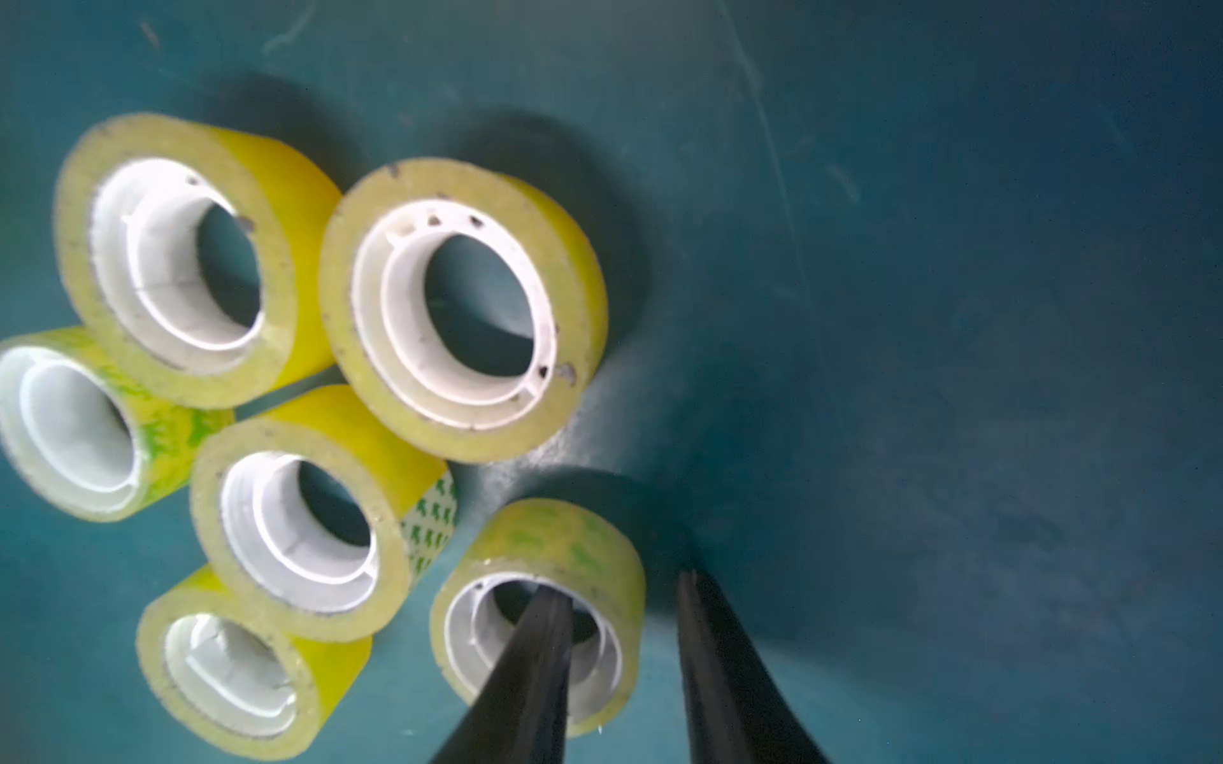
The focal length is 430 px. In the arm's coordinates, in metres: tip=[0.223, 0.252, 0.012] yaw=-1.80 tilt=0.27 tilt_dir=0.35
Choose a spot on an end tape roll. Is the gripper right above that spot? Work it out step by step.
End tape roll: at (150, 168)
Spot straight below the gripper: (610, 615)
Offset right in the picture ≈ -0.081 m
Offset up in the picture ≈ 0.086 m
Picture right, in the arm's axes = (cos(yaw), sin(yaw)) = (cos(-1.80), sin(-1.80)) = (-0.227, -0.974)
Picture up, in the arm's axes = (-sin(yaw), cos(yaw)) = (0.974, -0.227)
Move = offset right · picture right + offset up · picture up = -0.081 · (-0.227, -0.974) + 0.086 · (0.974, -0.227) = (0.102, 0.059) m
Target = tip + move = (0.223, 0.252) + (0.102, 0.059) = (0.325, 0.311) m
Distance to move = √(0.102² + 0.059²) = 0.118 m
Lined up (within 0.02 m)? 0.118 ≥ 0.02, so no
